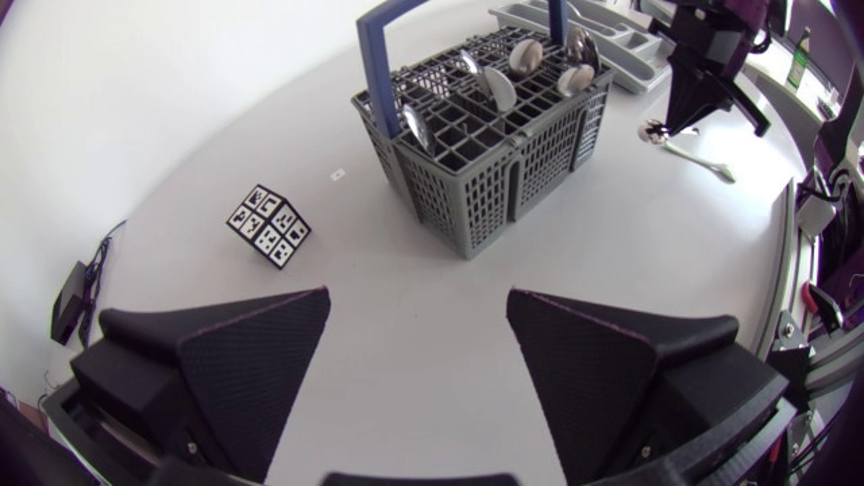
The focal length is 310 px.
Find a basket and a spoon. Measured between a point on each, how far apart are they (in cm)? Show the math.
Basket: pixel (508, 154), depth: about 20.2 cm
Spoon: pixel (419, 127), depth: about 18.0 cm
Gap in the image plane: about 6.3 cm
Depth gap = 20.2 - 18.0 = 2.2 cm
Total distance = sqrt(gap in the image plane^2 + depth gap^2) = sqrt(6.3^2 + 2.2^2) = 6.7 cm
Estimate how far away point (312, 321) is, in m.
0.090
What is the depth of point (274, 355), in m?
0.067
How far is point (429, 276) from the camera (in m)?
0.278
